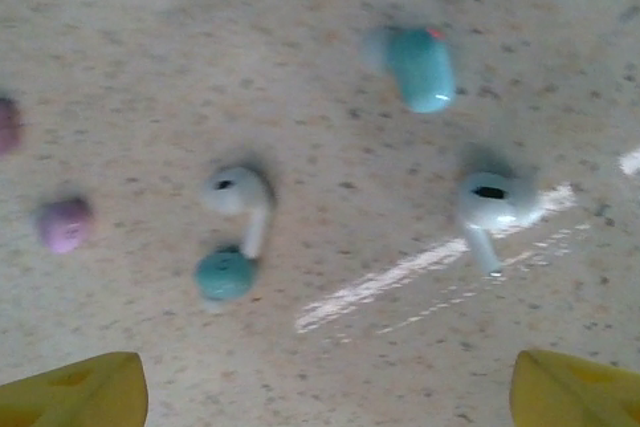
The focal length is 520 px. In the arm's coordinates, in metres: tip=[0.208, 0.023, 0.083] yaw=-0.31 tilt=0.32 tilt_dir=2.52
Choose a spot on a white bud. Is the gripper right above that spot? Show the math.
White bud: at (240, 198)
Spot straight below the gripper: (399, 217)
Error right in the image: about -0.048 m
Error up in the image: about 0.006 m
Image right, in the arm's axes = (cos(yaw), sin(yaw)) = (cos(-0.31), sin(-0.31)) = (0.952, -0.305)
Image up, in the arm's axes = (-sin(yaw), cos(yaw)) = (0.305, 0.952)
Move = error right * image right + error up * image up = -0.048 * (0.952, -0.305) + 0.006 * (0.305, 0.952) = (-0.044, 0.020) m
Goal = tip + move = (0.208, 0.023) + (-0.044, 0.020) = (0.164, 0.043) m
Distance to move = sqrt((-0.044)^2 + 0.020^2) = 0.048 m
Lined up (within 0.02 m)? 0.048 >= 0.02, so no
